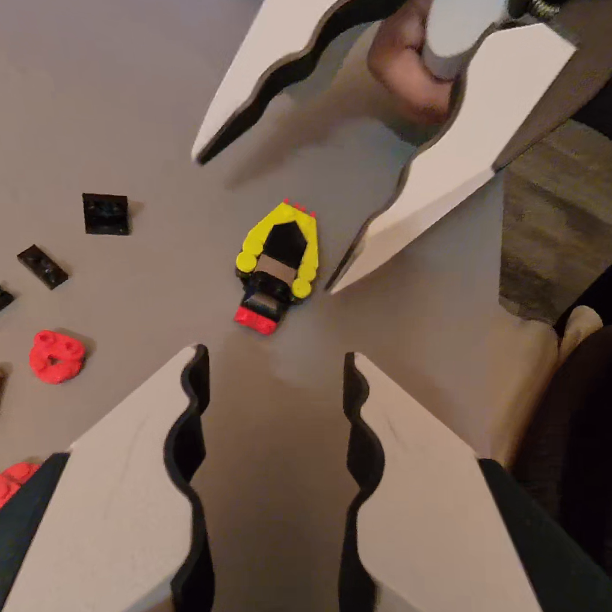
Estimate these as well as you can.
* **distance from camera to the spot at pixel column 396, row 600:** 6.2 centimetres
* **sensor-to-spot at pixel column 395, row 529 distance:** 7.3 centimetres
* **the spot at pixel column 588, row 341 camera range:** 29.4 centimetres
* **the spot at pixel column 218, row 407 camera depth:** 17.4 centimetres
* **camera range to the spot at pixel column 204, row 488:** 15.7 centimetres
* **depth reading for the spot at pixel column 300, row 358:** 19.9 centimetres
